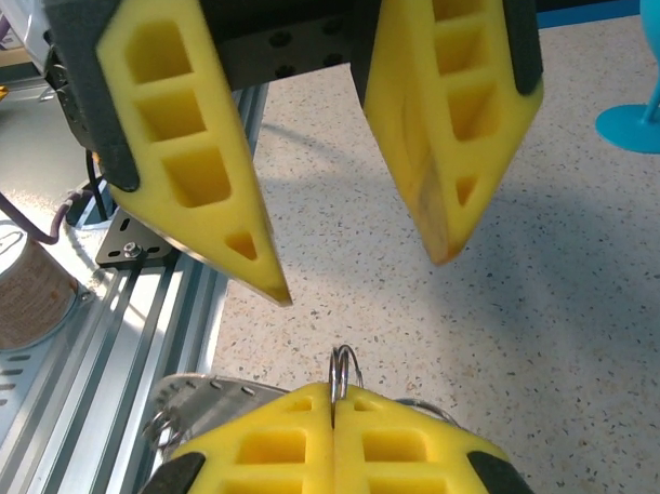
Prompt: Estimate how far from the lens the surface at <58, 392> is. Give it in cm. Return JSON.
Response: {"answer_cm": 28.1}

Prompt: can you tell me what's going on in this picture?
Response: two pairs of yellow gripper fingers face each other over a speckled countertop, with the lower pair closed on something made of shiny metal wire, metal rails and a can on the left, and part of a bright blue object at the upper right.

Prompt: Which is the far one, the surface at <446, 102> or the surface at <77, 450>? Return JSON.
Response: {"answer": "surface at <77, 450>"}

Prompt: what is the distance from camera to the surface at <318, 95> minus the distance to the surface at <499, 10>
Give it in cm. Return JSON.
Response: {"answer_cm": 41.9}

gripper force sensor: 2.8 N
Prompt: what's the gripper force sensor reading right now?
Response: it's reading 2.8 N.

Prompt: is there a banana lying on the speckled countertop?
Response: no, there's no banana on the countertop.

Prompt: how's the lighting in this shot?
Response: it's uneven, with bright light on the left side and soft shadows falling across the counter.

